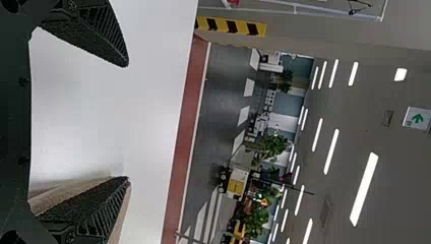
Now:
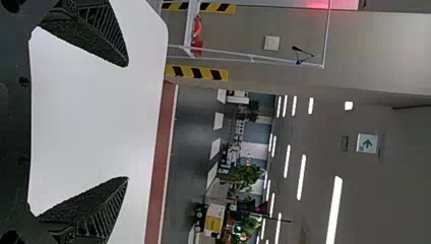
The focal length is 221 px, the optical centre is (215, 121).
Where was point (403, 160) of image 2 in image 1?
out of view
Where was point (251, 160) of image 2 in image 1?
[279, 131]
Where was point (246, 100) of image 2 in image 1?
[280, 68]
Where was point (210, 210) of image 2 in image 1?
[234, 174]
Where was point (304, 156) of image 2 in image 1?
[337, 130]
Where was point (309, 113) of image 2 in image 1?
[349, 84]
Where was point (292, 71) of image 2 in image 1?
[341, 26]
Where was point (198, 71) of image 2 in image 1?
[234, 25]
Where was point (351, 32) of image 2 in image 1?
out of view
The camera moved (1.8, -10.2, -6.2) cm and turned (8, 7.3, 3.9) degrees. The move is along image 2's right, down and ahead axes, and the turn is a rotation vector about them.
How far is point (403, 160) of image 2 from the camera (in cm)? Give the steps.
In image 1: out of view, so can't triangulate
Depth by eye ≈ 230.3 cm
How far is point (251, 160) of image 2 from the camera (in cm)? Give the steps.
In image 1: (279, 131)
Lens distortion: small
With the camera's turn undone = (279, 131) rotated by (-8, -7.3, -3.9) degrees = (252, 158)
Disparity in y = 158 − 160 = -2 px, too small to triangulate
Depth by eye ≈ 1356.1 cm
